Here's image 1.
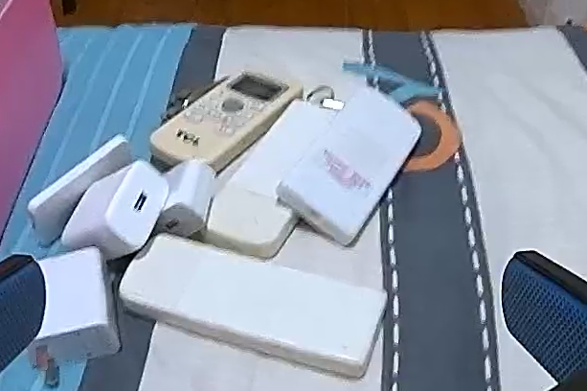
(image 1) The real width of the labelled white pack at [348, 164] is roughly 5.4 cm.
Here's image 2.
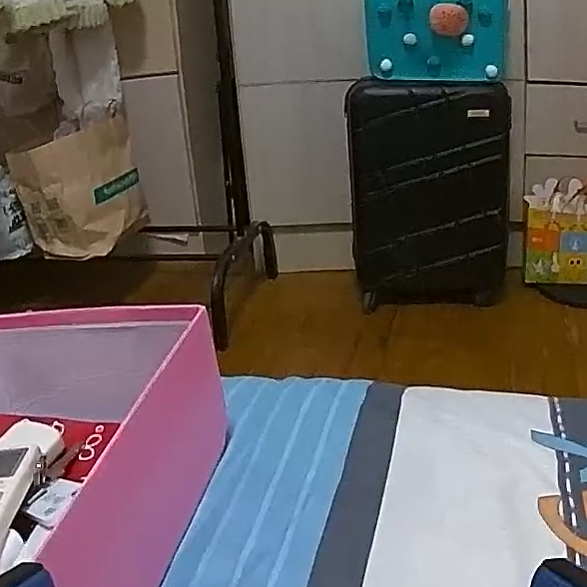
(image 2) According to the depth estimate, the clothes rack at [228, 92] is 170.6 cm from the camera.
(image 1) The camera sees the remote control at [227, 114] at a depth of 50.8 cm.
